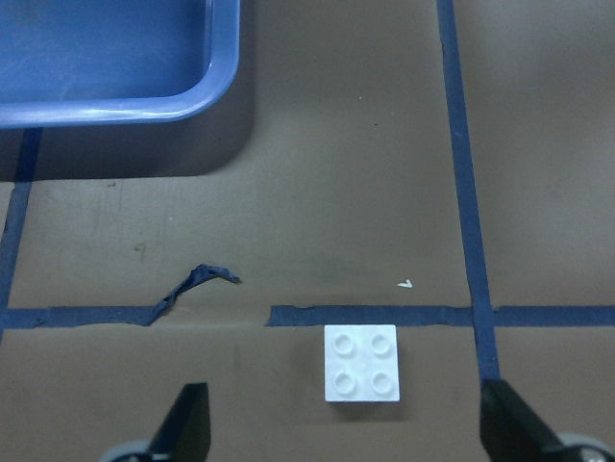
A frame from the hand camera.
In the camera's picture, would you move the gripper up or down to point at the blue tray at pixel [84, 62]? up
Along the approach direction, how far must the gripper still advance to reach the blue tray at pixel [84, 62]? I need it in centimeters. 11.6 cm
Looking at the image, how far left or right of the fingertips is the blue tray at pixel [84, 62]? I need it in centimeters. 14.6 cm left
